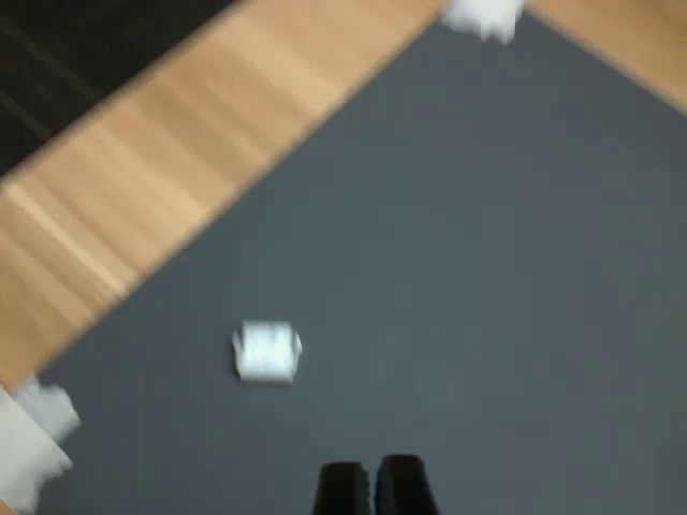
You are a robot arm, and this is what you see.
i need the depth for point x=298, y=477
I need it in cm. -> 29.3 cm
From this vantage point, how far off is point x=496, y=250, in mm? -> 350 mm
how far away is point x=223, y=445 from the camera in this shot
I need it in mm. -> 295 mm
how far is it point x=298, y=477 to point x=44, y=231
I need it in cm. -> 17.4 cm
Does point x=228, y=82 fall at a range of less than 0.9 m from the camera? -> Yes
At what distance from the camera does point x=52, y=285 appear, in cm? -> 31.6 cm
